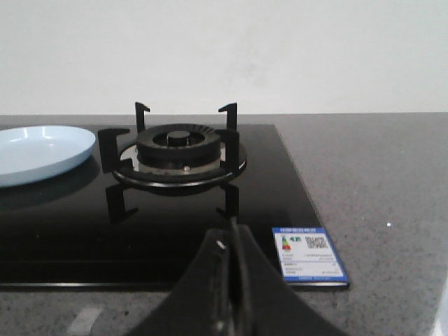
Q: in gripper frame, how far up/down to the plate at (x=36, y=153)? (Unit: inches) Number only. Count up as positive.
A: -4
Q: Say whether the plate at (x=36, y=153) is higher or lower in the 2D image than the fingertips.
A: higher
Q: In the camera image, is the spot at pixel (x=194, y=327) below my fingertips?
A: yes
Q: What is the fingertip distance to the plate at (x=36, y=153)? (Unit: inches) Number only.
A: 18
